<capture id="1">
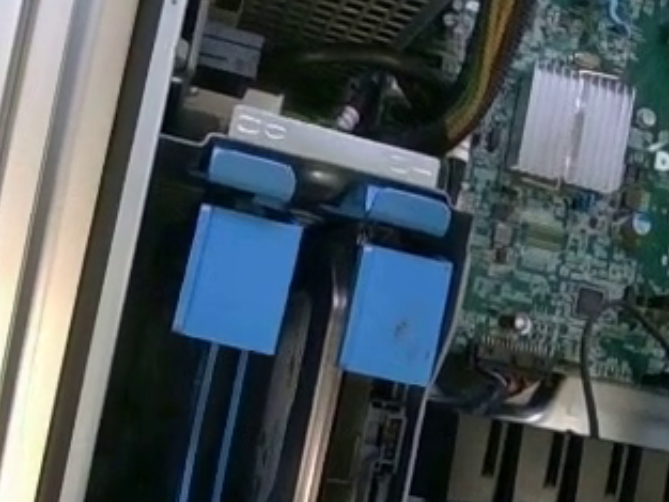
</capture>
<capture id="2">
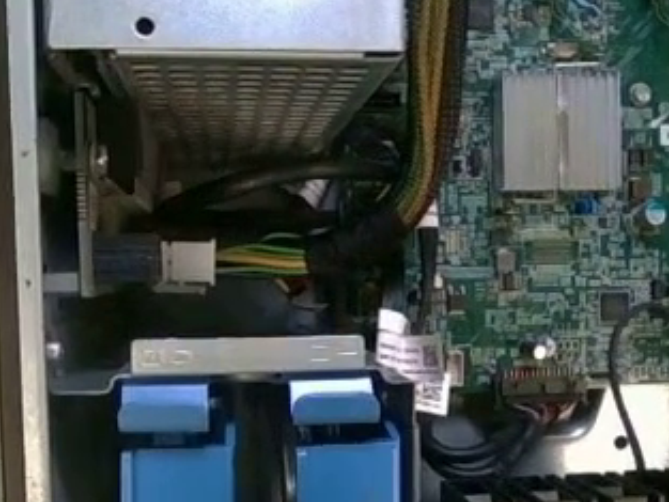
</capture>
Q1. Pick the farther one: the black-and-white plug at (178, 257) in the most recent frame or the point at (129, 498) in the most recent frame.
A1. the black-and-white plug at (178, 257) in the most recent frame

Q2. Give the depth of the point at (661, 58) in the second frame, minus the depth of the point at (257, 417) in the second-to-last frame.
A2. 11.4 cm

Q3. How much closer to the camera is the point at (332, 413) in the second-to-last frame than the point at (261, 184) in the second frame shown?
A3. 4.1 cm

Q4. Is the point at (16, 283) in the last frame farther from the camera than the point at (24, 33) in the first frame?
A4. no

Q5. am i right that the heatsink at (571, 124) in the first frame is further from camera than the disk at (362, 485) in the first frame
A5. yes

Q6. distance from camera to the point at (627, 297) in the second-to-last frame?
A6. about 33.4 cm

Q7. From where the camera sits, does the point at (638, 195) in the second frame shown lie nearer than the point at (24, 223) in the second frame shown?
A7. no

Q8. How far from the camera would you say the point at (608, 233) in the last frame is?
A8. about 30.9 cm

